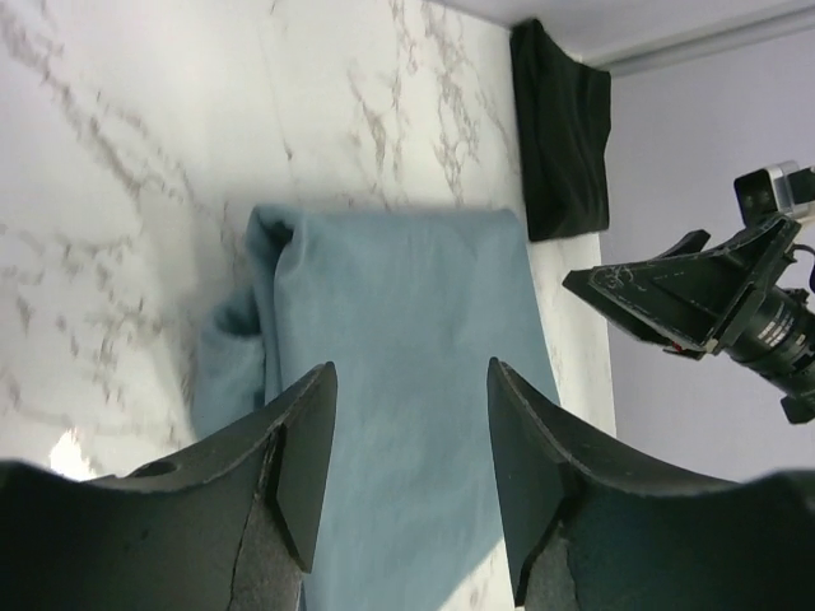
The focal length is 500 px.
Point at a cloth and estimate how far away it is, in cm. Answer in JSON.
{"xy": [562, 94], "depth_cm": 46.9}
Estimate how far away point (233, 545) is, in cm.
6.4
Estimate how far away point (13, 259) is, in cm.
14.2
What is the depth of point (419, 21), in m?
0.31
